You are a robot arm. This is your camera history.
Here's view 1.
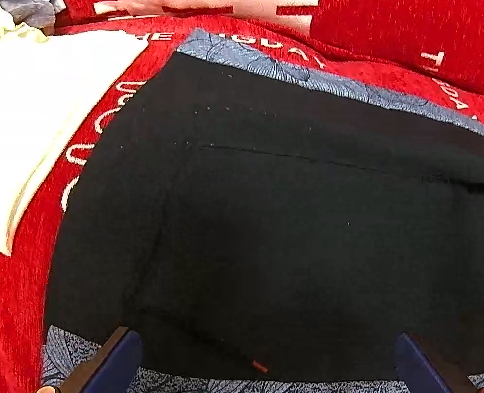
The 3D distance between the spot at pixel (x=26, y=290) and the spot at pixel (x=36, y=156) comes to 11 cm.
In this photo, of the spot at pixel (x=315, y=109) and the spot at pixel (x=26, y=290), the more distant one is the spot at pixel (x=315, y=109).
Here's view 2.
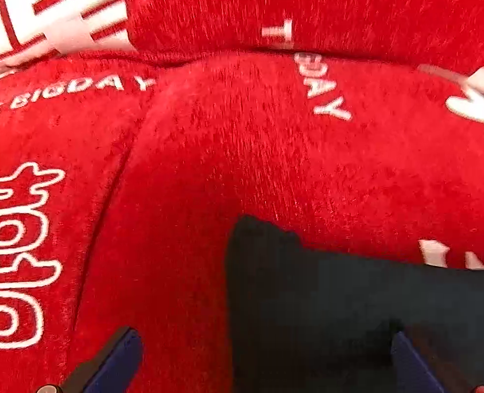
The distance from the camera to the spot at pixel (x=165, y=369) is 15 cm.
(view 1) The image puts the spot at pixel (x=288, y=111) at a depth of 21 cm.
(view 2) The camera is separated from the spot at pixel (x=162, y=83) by 35 cm.
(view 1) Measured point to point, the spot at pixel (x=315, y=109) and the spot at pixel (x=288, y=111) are 3 cm apart.
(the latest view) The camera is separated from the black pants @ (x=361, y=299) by 12 cm.
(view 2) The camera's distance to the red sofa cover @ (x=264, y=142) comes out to 24 cm.
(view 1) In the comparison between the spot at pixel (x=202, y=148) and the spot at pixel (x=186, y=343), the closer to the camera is the spot at pixel (x=186, y=343).
